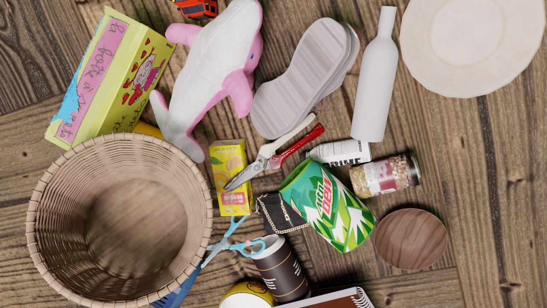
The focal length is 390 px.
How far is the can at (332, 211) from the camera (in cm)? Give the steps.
Opposite edges: (291, 171), (364, 241)
Real span ≈ 16.0 cm
Span in the image = sqrt((364 - 291)^2 + (241 - 171)^2) = 101 px
Distance = focal length * real span / span in the image = 390 * 16.0 / 101 = 61.8 cm
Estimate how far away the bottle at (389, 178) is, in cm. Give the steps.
Opposite edges: (352, 185), (418, 166)
Real span ≈ 11.2 cm
Span in the image = sqrt((418 - 352)^2 + (185 - 166)^2) = 69 px
Distance = focal length * real span / span in the image = 390 * 11.2 / 69 = 63.3 cm
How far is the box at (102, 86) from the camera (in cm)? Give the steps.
Opposite edges: (131, 18), (67, 150)
Real span ≈ 23.0 cm
Span in the image = sqrt((131 - 67)^2 + (150 - 18)^2) = 147 px
Distance = focal length * real span / span in the image = 390 * 23.0 / 147 = 61.0 cm
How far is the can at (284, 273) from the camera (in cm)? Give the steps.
Opposite edges: (263, 237), (296, 300)
Real span ≈ 13.3 cm
Span in the image = sqrt((296 - 263)^2 + (300 - 237)^2) = 71 px
Distance = focal length * real span / span in the image = 390 * 13.3 / 71 = 73.1 cm
